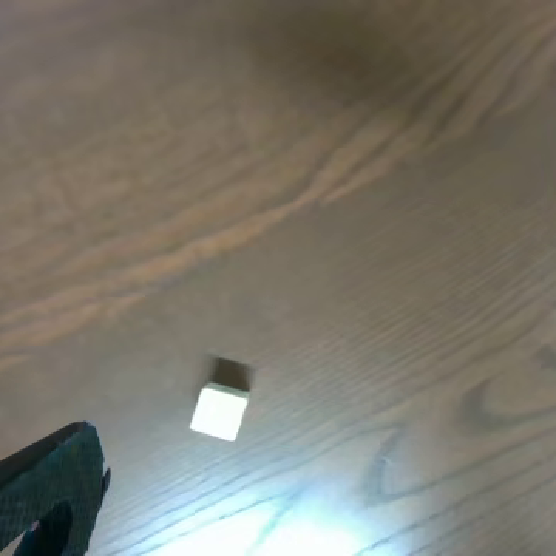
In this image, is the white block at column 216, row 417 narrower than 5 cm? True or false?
True.
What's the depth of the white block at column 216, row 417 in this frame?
Depth: 34.2 cm.
